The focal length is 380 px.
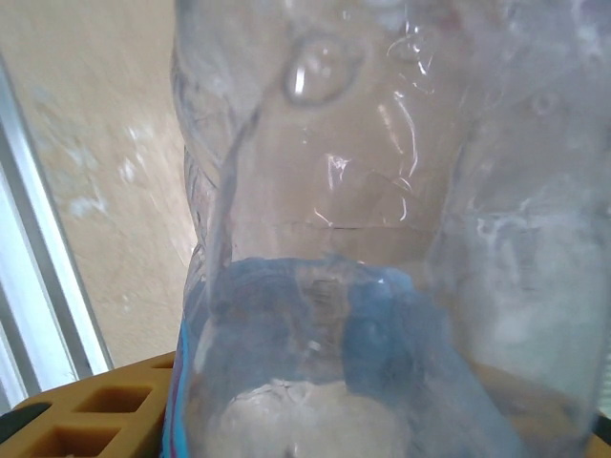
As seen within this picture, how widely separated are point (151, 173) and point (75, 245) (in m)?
0.053

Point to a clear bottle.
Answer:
(316,239)

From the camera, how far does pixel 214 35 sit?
168 mm

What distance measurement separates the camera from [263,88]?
0.168 metres

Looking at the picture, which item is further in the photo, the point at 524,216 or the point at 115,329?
the point at 115,329

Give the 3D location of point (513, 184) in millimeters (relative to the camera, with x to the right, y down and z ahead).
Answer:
(90, -18, 159)

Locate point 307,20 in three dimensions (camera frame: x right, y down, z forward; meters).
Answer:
(0.002, -0.089, 0.162)

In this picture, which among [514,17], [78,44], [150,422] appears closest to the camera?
[150,422]

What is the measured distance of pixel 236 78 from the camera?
170mm

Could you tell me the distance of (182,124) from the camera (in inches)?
6.72

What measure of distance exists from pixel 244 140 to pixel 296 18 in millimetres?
57

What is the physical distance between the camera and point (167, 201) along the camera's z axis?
0.574ft

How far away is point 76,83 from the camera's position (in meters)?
0.174

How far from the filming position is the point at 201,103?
17.0 cm

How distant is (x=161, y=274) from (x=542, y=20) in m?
0.198

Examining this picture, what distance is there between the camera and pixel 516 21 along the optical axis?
5.94 inches

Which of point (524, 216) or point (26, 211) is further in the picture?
point (26, 211)

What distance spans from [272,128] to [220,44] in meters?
0.046
